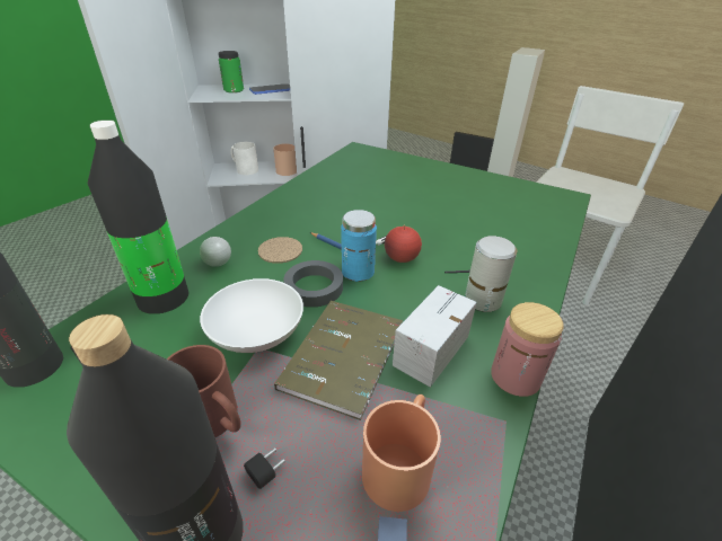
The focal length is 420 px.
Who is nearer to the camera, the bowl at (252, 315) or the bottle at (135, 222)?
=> The bottle
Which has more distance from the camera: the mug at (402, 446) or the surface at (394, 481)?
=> The mug at (402, 446)
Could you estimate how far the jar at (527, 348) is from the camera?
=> 54.6 cm
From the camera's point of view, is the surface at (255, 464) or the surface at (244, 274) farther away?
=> The surface at (244, 274)
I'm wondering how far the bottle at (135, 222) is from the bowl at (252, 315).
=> 22.9 cm
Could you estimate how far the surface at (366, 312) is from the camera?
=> 71.6 cm
